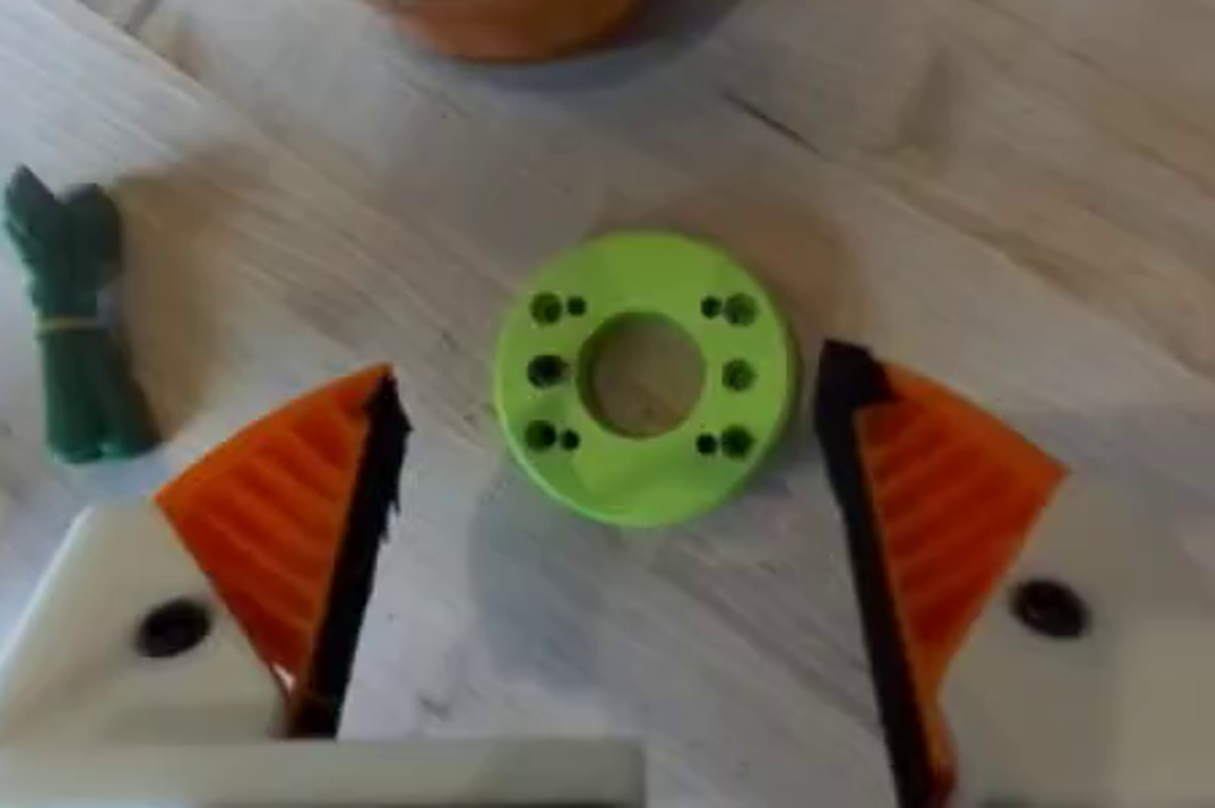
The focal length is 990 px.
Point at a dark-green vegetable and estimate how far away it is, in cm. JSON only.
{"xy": [74, 311], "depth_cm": 33.7}
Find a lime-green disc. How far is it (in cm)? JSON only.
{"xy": [642, 375], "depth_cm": 31.8}
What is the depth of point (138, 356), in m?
0.36
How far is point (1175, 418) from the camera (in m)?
0.30
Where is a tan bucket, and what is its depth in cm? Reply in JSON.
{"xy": [515, 12], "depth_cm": 28.6}
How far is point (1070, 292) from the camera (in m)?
0.31
